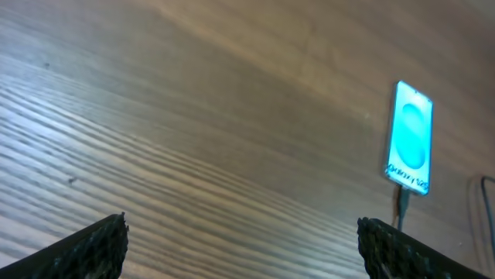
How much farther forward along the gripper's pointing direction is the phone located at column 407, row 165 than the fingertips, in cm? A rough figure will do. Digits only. 19
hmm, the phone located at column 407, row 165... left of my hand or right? right
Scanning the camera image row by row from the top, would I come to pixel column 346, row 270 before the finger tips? no
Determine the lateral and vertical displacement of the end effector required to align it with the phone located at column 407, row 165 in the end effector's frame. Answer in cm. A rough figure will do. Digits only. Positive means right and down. (20, 9)
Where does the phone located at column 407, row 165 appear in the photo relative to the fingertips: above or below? above
